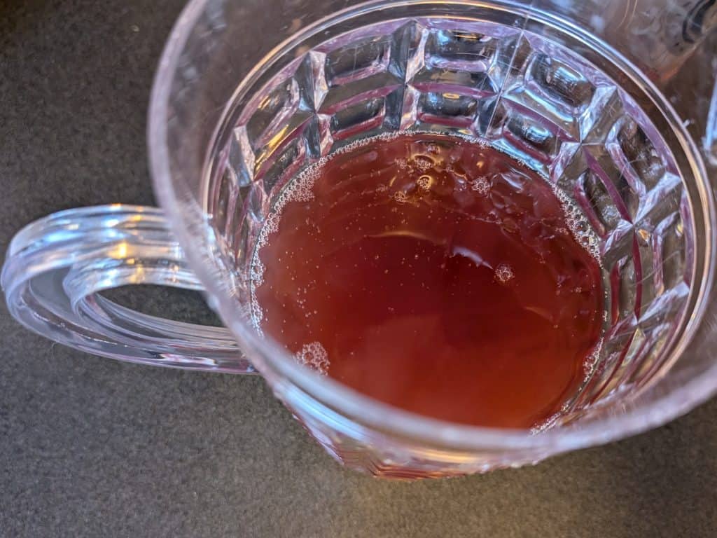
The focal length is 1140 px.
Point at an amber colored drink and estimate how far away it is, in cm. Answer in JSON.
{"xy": [434, 279], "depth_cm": 18.4}
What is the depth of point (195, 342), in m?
0.175
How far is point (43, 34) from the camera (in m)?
0.222
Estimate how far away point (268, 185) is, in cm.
18.7
